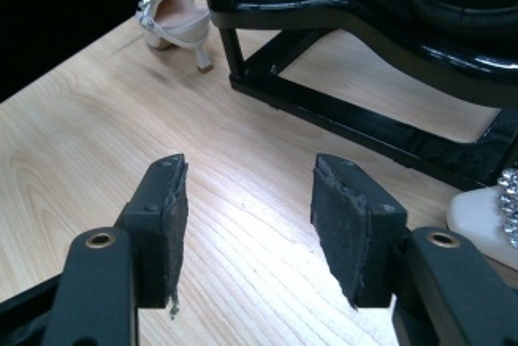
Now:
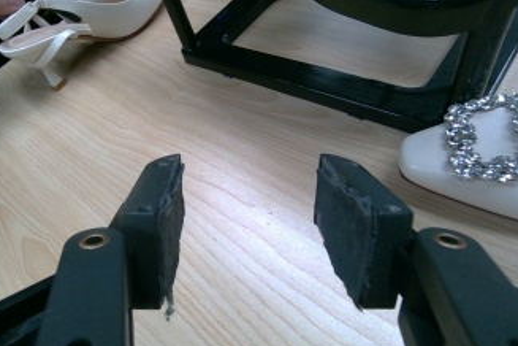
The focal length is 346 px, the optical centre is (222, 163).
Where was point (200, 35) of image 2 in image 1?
[249, 63]
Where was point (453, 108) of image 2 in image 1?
[508, 173]
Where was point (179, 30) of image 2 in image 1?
[230, 57]
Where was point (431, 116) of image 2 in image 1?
[482, 175]
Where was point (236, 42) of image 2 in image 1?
[283, 73]
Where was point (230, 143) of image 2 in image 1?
[273, 176]
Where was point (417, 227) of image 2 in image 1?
hidden
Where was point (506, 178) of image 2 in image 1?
out of view
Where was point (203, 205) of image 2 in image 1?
[244, 235]
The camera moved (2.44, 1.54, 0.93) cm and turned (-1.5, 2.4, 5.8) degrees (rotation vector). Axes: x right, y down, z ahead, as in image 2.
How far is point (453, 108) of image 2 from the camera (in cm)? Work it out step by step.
Match in image 1: (508, 173)
Lens distortion: small
Without the rotation = (508, 173) rotated by (1.5, -2.4, -5.8) degrees = (484, 136)
Disparity in x = 484 - 453 = 31 px
Pixels from centre = 484 - 222 = 262 px
Depth = (focal length * move right - pixels from centre * move ahead) / disparity = (346 * 2.44 - 262 * 0.93) / 31 = (844.24 - 243.66) / 31 = 600.58 / 31 = 19.4 cm
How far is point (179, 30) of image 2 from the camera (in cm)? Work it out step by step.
Match in image 1: (230, 57)
Lens distortion: small
Without the rotation = (230, 57) rotated by (1.5, -2.4, -5.8) degrees = (204, 47)
Disparity in x = 204 - 179 = 25 px
Pixels from centre = 204 - 222 = -18 px
Depth = (focal length * move right - pixels from centre * move ahead) / disparity = (346 * 2.44 - (-18) * 0.93) / 25 = (844.24 - (-16.74)) / 25 = 860.98 / 25 = 34.4 cm
